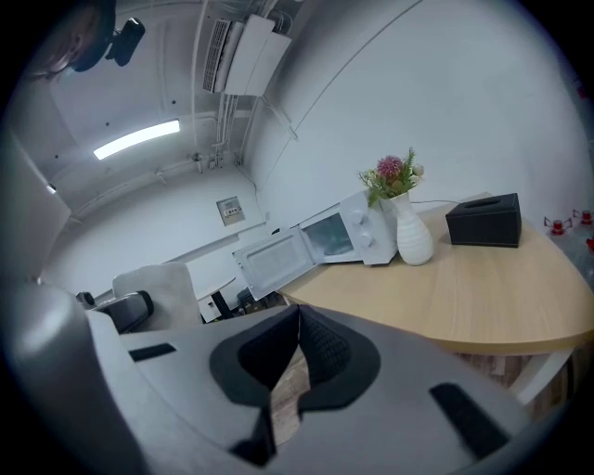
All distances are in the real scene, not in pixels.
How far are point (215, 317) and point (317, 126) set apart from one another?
142.80 inches

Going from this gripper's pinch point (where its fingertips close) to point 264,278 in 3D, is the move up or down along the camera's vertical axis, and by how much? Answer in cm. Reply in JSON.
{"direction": "down", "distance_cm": 14.1}

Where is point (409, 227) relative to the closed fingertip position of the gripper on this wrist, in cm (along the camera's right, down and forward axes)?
(31.1, -8.1, 22.2)

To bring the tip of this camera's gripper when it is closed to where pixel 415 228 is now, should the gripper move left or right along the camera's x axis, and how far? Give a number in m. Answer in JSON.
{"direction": "right", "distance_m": 0.324}

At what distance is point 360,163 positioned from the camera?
1125 millimetres

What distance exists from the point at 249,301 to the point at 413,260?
275.2 centimetres

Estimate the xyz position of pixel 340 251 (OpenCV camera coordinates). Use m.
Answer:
(0.198, 0.069, 0.667)

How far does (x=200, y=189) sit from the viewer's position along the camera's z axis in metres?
2.614

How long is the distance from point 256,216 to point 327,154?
2.224 meters

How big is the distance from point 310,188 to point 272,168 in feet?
3.288

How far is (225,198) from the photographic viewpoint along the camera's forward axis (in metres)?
2.839

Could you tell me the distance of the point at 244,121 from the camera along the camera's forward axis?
2112 mm

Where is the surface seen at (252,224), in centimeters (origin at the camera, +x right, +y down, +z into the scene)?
(-104.6, -28.8, 305.8)

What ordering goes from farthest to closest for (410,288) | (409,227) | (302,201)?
1. (302,201)
2. (409,227)
3. (410,288)

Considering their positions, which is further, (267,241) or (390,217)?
(267,241)

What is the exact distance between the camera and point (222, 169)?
2892 millimetres

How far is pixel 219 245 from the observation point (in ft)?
8.810

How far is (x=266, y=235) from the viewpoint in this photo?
10.507 feet

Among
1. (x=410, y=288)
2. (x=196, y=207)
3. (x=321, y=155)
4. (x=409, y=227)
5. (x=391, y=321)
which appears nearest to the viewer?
(x=391, y=321)

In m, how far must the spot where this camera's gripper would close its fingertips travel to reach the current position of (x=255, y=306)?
2.854

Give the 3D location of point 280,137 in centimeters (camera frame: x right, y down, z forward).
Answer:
(-27.6, -148.1, 181.1)

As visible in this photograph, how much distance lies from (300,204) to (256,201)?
1.553 meters

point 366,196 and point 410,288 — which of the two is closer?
point 410,288

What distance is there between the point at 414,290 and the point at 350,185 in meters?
1.248

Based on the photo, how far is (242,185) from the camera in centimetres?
306.9

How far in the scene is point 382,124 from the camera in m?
0.823

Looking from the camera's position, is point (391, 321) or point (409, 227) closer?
point (391, 321)
